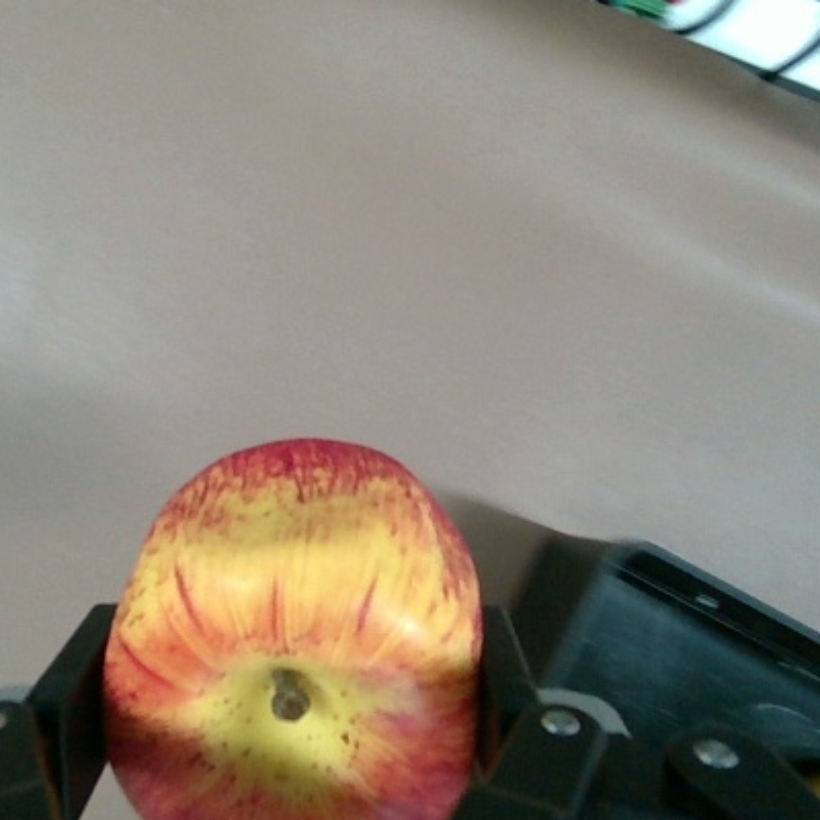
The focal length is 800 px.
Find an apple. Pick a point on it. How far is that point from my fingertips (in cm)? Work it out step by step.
Where the fingertips would meet: at (296, 668), depth ≈ 16.4 cm
Apple: at (292, 661), depth ≈ 12.0 cm
Ahead = object depth - fingertip depth = 12.0 - 16.4 = -4.4 cm
Right of the fingertips ≈ 0.2 cm
Down from the fingertips ≈ -1.8 cm
Straight-line distance = √(ahead² + right² + down²) = √((-4.4)² + 0.2² + (-1.8)²) = 4.8 cm
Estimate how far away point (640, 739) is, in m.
0.40
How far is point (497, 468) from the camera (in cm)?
40.8
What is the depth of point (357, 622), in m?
0.12
